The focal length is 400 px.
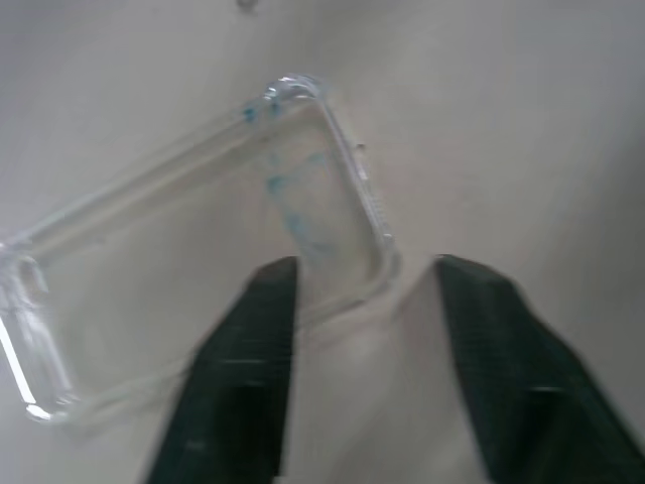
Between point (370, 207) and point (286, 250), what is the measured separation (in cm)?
2.5

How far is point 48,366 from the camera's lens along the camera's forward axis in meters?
0.12

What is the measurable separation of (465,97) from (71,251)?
12.2 cm

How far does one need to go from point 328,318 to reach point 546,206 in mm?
60

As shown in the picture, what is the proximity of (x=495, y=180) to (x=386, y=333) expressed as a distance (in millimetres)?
46

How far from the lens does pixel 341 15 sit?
10.2 centimetres

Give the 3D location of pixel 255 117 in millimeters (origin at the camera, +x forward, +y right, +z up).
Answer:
(107, -18, 34)

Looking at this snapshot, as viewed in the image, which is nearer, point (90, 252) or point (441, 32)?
point (441, 32)

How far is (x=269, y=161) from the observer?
0.11 metres

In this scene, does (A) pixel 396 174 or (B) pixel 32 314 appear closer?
(A) pixel 396 174

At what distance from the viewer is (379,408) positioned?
0.10m

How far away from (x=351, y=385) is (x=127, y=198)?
83mm

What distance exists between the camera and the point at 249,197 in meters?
0.11

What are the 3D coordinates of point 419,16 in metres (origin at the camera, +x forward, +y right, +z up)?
(0.098, 0.024, 0.057)

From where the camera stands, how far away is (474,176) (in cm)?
9.7

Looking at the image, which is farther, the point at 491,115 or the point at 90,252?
the point at 90,252

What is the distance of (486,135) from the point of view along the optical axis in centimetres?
9.6

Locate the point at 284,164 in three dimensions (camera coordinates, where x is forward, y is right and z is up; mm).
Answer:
(106, -10, 21)

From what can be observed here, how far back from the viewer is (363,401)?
0.327ft

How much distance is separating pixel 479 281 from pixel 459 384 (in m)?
0.02

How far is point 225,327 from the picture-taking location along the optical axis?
0.07 metres
